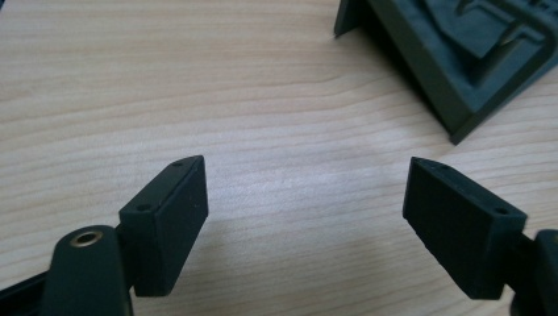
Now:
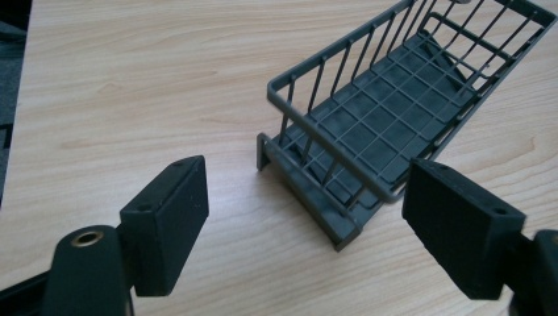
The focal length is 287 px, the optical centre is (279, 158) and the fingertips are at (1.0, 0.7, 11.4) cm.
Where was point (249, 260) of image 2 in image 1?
[321, 138]
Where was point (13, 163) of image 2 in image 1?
out of view
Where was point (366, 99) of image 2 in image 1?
out of view
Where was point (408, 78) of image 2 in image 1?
out of view
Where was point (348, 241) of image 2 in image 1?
[478, 120]
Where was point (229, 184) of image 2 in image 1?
[292, 48]
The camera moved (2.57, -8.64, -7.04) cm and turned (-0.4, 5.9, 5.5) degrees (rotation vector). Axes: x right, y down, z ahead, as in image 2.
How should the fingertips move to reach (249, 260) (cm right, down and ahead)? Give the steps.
In image 1: (321, 138)
Lens distortion: small
With the camera's turn undone = (321, 138) rotated by (0.4, -5.9, -5.5) degrees = (289, 134)
Disparity in y = 134 - 260 = -126 px
Pixels from centre = 134 - 158 = -24 px
Depth = (focal length * move down - pixels from centre * move ahead) / disparity = (287 * (-8.64) - (-24) * (-7.04)) / (-126) = (-2479.68 - 168.96) / (-126) = -2648.64 / (-126) = 21.0 cm
Right of the camera = (x - centre x) * depth / focal length = (249 - 279) * 21.0 / 287 = -2.2 cm
Down from the camera = (y - centre y) * depth / focal length = (260 - 158) * 21.0 / 287 = 7.5 cm
From the fingertips = (right, down, depth) - fingertips = (-2.2, 7.5, 21.0) - (1.0, 0.7, 11.4) = (-3.2, 6.8, 9.6) cm
Between the fingers? no
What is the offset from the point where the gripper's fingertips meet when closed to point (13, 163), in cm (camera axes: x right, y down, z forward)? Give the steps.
In image 1: out of view, so can't triangulate
Depth by eye ≈ 22.2 cm
Right of the camera ≈ -20.8 cm
Down from the camera ≈ 0.4 cm
From the fingertips = (right, down, depth) - fingertips = (-20.8, 0.4, 22.2) - (1.0, 0.7, 11.4) = (-21.8, -0.3, 10.8) cm
Between the fingers? no
